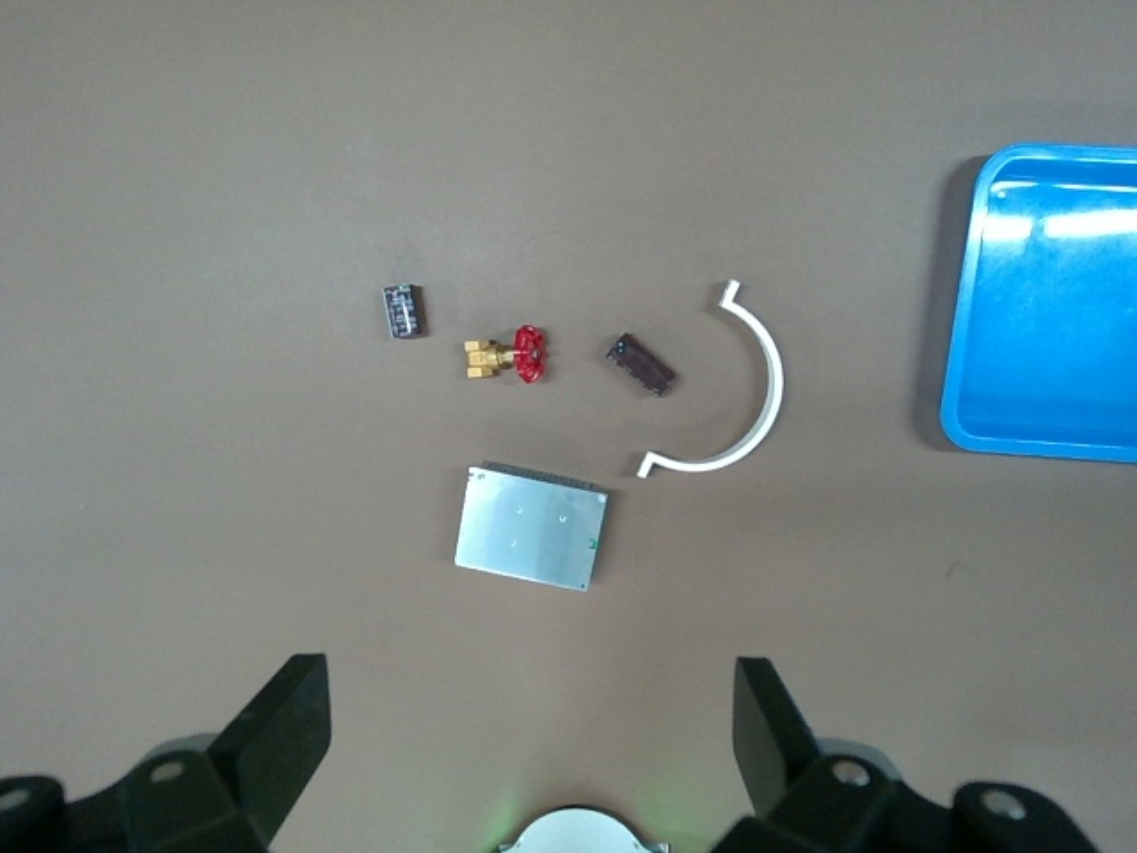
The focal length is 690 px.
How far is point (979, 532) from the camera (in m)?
0.660
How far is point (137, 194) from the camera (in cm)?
65.2
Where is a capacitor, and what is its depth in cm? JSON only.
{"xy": [640, 363], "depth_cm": 63.1}
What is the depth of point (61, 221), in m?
0.661
